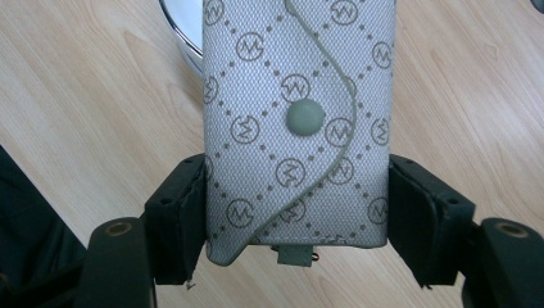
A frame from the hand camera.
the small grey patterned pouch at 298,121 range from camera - 8 cm
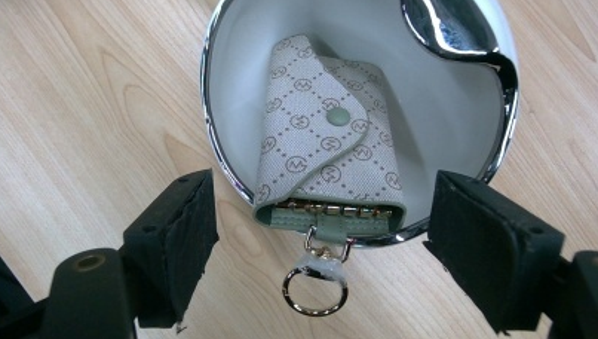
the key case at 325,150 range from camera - 14 cm
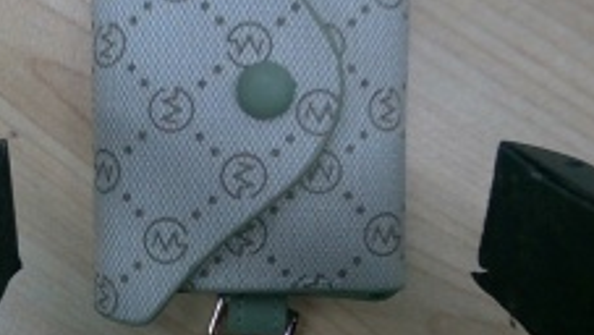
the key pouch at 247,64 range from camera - 10 cm
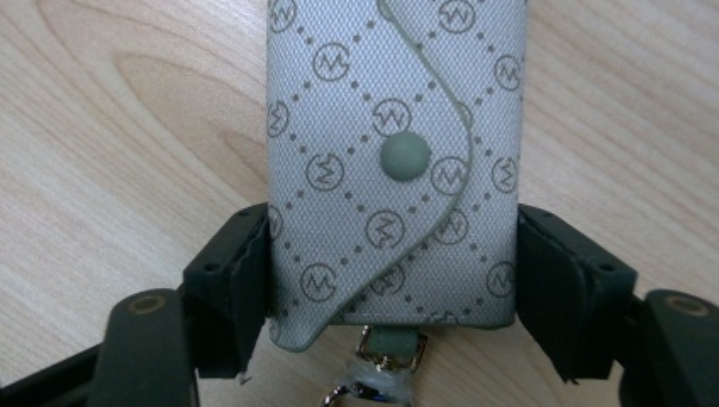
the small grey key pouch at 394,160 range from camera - 7 cm
